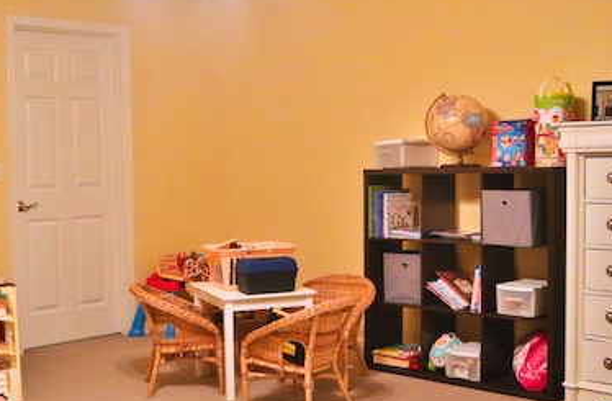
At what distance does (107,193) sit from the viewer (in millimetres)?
5916

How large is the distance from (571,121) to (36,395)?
10.2 feet

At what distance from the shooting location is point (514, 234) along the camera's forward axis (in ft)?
14.6

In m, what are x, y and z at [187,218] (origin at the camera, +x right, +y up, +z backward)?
(-0.89, -0.14, -6.29)

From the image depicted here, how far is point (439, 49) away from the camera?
515 cm

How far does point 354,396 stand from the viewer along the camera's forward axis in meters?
4.44

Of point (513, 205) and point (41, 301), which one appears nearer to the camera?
point (513, 205)

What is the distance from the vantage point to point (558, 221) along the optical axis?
4347 mm

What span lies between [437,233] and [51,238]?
102 inches

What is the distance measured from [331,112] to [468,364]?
75.7 inches

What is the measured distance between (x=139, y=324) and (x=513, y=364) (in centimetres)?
258

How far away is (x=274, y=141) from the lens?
19.8ft

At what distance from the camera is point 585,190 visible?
4.17m

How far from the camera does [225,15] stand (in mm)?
6223

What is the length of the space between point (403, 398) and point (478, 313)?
0.61m

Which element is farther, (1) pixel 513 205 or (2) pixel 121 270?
(2) pixel 121 270

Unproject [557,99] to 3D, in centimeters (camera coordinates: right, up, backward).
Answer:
(127, 52, -443)

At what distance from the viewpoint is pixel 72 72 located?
18.6 ft

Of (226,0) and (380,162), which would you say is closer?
(380,162)

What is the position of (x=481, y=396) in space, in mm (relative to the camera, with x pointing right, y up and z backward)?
(900, -1012, -4475)

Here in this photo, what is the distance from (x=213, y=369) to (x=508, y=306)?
1690 mm
